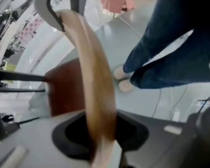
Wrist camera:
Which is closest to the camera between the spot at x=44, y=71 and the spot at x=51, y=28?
spot at x=51, y=28

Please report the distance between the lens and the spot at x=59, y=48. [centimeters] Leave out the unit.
101.2

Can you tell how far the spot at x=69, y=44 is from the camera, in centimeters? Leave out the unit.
100.8

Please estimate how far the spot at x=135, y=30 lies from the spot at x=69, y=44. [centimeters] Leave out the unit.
115.3

